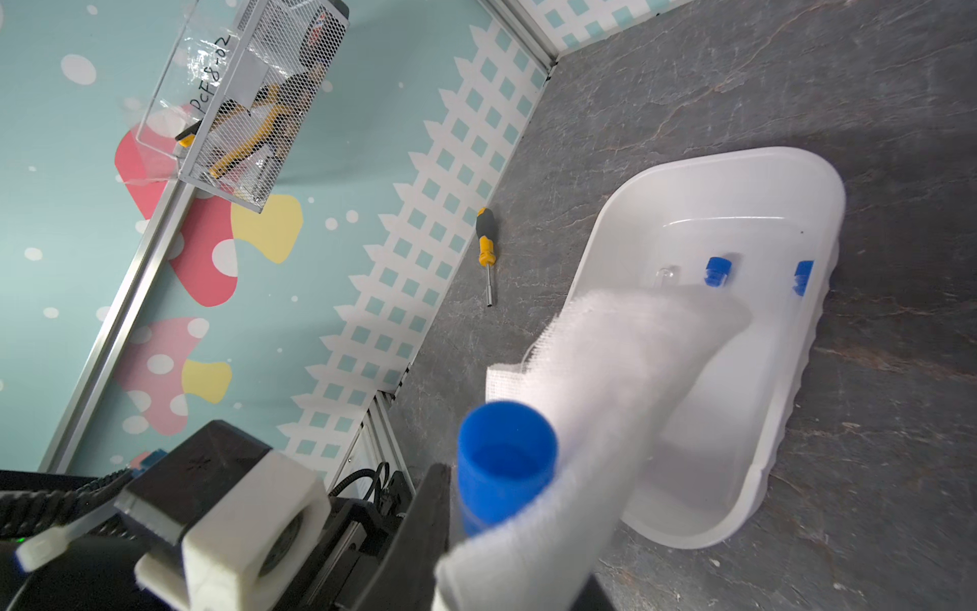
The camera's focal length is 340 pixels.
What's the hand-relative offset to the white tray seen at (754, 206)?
Right: 210 millimetres; up: 27 millimetres; forward: 204 millimetres
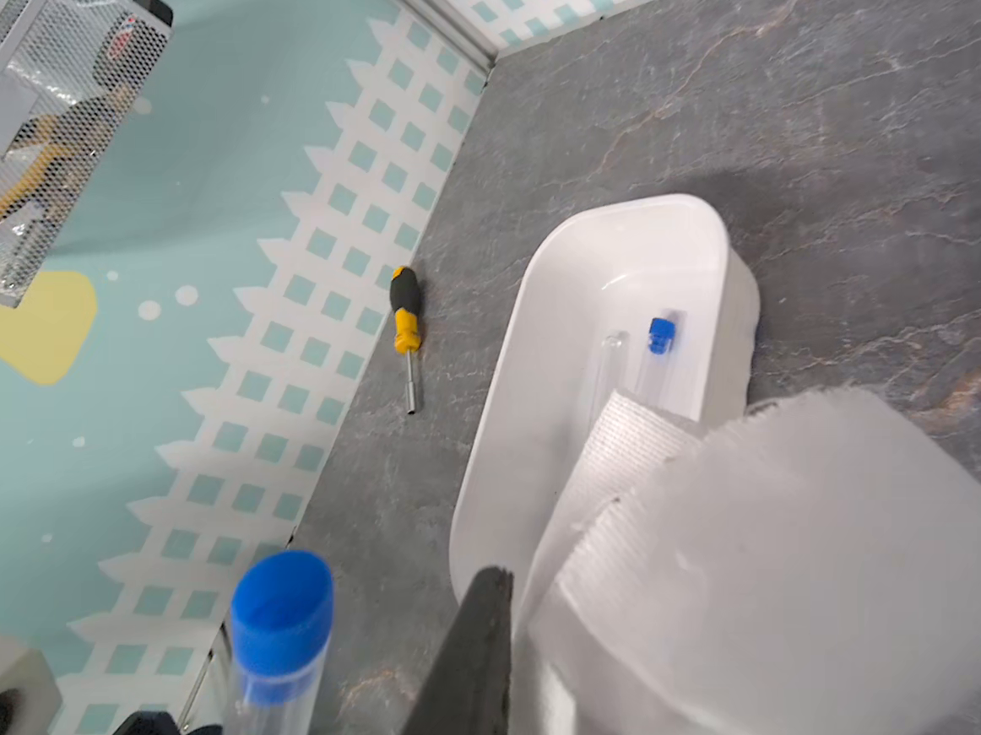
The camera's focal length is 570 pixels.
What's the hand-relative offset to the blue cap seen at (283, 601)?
Left: 45 millimetres; up: 4 millimetres; back: 2 millimetres
